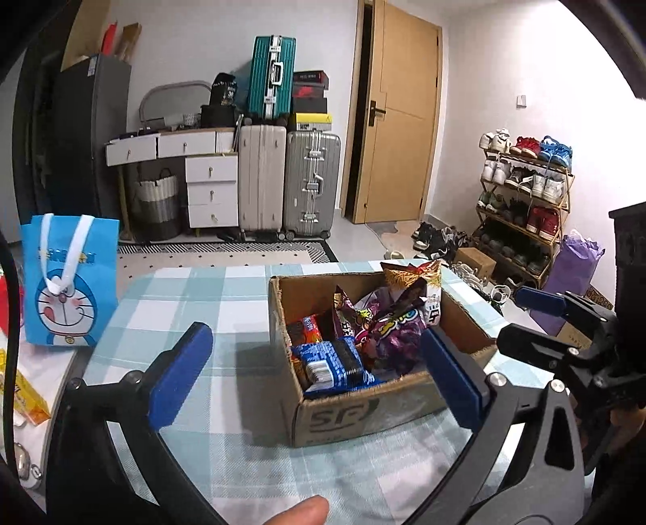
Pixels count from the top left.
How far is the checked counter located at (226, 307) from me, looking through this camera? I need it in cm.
about 37.6 cm

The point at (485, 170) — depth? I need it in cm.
about 138.0 cm

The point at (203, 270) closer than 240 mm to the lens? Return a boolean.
false

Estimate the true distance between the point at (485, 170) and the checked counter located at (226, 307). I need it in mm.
about 1806 mm

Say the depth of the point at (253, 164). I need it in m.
about 1.484 m

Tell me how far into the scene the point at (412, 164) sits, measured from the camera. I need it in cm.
about 219.8 cm

